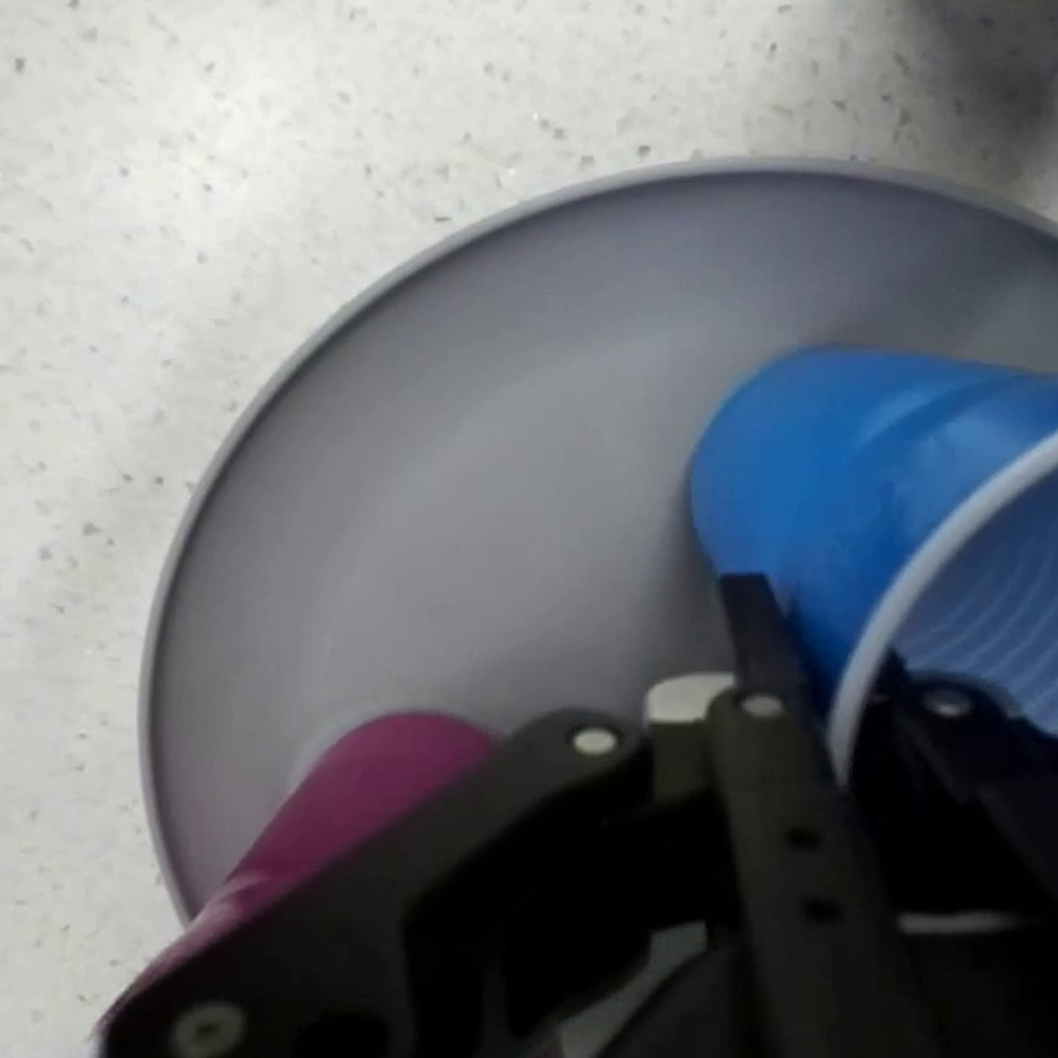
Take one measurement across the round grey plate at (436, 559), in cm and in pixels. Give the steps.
Physical size: about 20.6 cm
Opposite edges: (146, 696), (1022, 211)
Apparent size = sqrt((1022 - 146)^2 + (696 - 211)^2) = 1001 px
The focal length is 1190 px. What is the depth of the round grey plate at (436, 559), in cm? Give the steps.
Depth = focal length * physical size / apparent size = 1190 * 20.6 / 1001 = 24.5 cm
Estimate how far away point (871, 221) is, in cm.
23.5
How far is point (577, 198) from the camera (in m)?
0.227
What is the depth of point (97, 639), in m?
0.273
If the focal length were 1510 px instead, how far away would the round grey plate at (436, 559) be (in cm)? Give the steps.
Depth = focal length * physical size / apparent size = 1510 * 20.6 / 1001 = 31.1 cm
